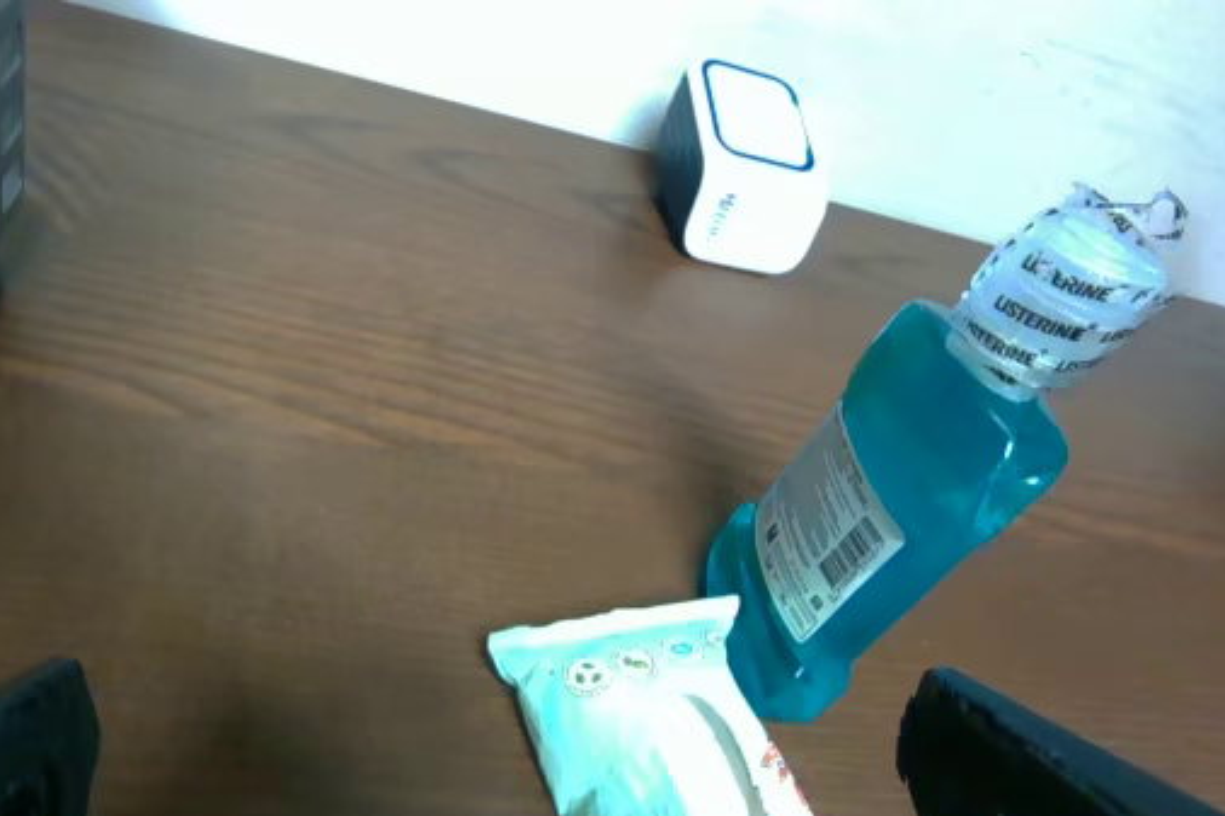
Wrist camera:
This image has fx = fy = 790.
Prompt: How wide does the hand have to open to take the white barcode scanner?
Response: 11.6cm

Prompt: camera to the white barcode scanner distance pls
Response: 45.6cm

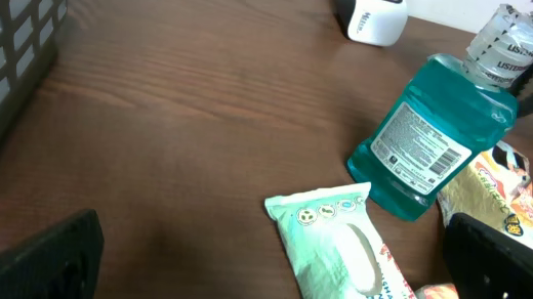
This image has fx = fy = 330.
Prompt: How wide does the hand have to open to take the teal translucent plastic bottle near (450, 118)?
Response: 6.4cm

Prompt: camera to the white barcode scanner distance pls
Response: 45.7cm

